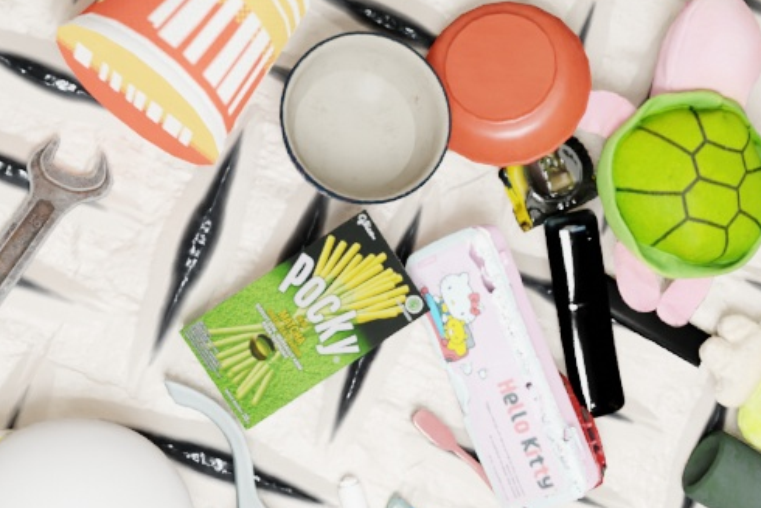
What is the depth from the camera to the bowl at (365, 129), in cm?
97.1
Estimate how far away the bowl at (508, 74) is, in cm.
99.0
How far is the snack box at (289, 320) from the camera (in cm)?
95.7
